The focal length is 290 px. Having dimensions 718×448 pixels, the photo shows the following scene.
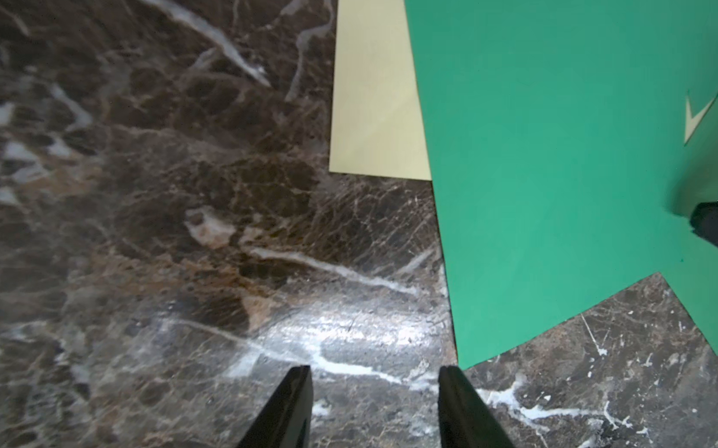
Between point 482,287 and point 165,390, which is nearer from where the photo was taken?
point 165,390

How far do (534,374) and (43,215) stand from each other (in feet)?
0.794

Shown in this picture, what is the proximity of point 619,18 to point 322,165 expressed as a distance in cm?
17.6

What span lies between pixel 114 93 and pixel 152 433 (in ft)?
0.389

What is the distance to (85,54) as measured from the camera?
3.65 inches

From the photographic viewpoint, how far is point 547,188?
0.153 metres

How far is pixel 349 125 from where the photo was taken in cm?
11.8

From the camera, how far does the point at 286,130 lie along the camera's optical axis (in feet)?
0.369

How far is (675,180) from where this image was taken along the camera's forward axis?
0.182 m

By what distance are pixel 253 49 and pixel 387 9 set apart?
5.5cm

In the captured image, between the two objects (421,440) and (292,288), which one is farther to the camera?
(421,440)

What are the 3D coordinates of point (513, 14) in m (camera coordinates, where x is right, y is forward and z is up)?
(0.072, 0.128, 0.092)

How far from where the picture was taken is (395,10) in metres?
0.115

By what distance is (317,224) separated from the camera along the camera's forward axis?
122 mm

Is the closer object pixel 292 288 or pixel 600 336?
pixel 292 288

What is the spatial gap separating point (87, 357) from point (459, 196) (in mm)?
158

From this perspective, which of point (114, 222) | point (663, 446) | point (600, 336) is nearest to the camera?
point (114, 222)

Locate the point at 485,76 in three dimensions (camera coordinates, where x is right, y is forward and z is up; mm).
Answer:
(59, 130, 65)

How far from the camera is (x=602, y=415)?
20.7cm

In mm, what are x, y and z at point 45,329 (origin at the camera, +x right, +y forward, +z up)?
(-105, 104, -33)

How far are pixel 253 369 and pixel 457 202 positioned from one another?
0.377ft

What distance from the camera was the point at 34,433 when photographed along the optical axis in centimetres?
10.9

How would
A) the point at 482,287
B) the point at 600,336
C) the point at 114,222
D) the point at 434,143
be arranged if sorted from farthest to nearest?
the point at 600,336 → the point at 482,287 → the point at 434,143 → the point at 114,222
